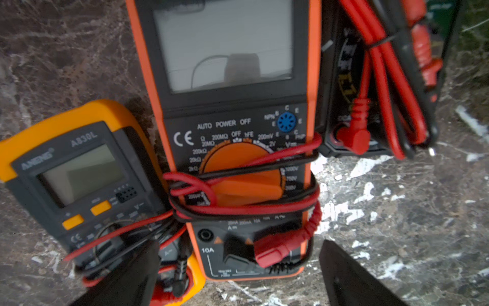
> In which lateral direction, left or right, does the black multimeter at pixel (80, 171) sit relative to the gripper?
Pretty sure it's left.
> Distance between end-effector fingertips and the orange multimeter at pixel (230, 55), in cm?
The fingertips are 9.2 cm from the orange multimeter at pixel (230, 55).
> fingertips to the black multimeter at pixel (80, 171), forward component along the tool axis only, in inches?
0.9 in in the pointing direction.
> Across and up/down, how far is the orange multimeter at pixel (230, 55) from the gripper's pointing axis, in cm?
The alignment correction needed for the orange multimeter at pixel (230, 55) in gripper coordinates is 0.4 cm left and 9.0 cm up.
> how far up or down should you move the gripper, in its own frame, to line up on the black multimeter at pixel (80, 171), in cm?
The gripper's vertical error to the black multimeter at pixel (80, 171), expressed in its own frame, is 3.4 cm up.
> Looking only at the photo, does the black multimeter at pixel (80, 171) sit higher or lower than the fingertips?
The black multimeter at pixel (80, 171) is higher in the photo.
